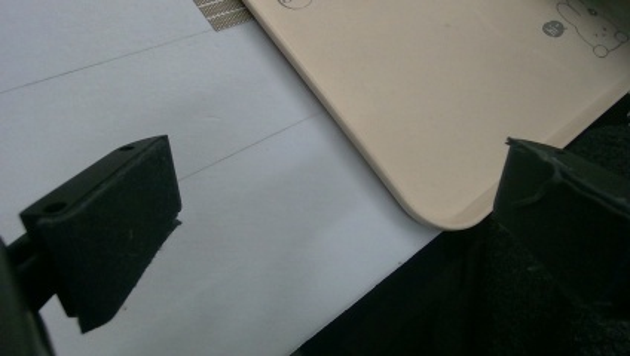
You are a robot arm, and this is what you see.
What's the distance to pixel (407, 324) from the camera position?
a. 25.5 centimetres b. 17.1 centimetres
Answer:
b.
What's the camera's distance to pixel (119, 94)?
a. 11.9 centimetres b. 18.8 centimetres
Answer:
b.
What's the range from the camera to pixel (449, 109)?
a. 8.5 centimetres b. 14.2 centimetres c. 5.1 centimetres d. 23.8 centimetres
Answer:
d.
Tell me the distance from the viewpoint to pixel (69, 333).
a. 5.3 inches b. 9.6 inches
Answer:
a.
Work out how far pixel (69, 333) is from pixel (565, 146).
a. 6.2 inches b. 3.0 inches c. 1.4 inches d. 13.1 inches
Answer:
d.
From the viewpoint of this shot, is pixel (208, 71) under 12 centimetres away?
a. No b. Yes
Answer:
a.
